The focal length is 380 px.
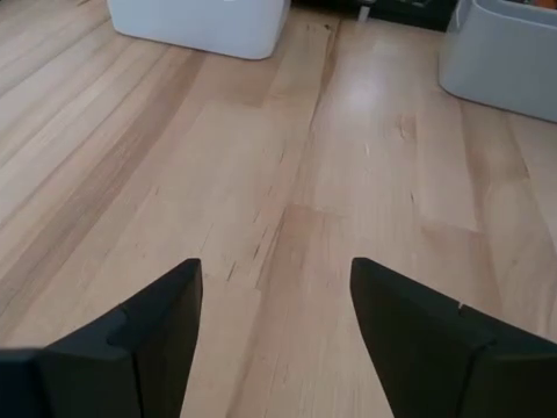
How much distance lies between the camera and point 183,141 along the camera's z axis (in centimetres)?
29.2

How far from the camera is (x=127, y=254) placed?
216 mm

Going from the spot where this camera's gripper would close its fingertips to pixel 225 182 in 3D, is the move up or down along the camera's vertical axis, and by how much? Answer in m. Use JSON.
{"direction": "up", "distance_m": 0.039}

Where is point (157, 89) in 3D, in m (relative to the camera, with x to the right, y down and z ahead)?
(-0.111, -0.108, 0.335)

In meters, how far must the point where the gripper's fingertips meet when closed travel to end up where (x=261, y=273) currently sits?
0.116

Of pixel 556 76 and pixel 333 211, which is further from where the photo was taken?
pixel 556 76

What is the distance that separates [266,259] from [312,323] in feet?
0.155

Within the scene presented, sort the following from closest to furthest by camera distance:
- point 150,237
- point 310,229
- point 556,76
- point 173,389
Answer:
1. point 173,389
2. point 150,237
3. point 310,229
4. point 556,76

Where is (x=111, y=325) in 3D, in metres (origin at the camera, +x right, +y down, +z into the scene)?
(-0.030, 0.021, 0.065)

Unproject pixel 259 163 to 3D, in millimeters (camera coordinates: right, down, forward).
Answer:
(-15, -35, 289)

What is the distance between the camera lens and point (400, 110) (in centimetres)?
36.9

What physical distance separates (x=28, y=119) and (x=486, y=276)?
352mm

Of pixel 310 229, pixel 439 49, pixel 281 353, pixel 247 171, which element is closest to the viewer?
pixel 281 353

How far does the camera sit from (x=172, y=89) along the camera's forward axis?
33.8cm

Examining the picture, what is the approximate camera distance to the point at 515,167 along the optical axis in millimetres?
334

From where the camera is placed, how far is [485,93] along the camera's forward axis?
1.268ft

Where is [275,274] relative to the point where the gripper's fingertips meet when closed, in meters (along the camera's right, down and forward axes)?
(-0.003, 0.019, 0.115)

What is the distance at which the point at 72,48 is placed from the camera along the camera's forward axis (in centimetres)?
36.2

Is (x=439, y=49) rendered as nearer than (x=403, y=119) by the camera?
No

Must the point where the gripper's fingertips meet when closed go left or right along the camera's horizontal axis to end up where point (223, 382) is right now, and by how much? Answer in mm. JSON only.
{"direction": "left", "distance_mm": 27}

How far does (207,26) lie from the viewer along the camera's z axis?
365 mm

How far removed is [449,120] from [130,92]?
0.974ft

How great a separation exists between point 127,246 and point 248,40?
25.2 centimetres

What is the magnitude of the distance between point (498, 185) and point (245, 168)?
0.203m

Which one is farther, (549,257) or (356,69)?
(356,69)

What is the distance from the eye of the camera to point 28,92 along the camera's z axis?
1.000 ft

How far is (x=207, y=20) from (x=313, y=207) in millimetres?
224
